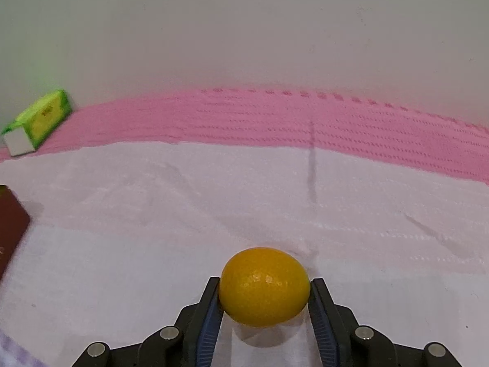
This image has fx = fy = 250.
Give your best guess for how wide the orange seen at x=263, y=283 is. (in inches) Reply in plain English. The width across the orange seen at x=263, y=283 works out to 1.6 in.
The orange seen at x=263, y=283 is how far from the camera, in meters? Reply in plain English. Relative to the camera, the orange seen at x=263, y=283 sits at a depth of 0.100 m.
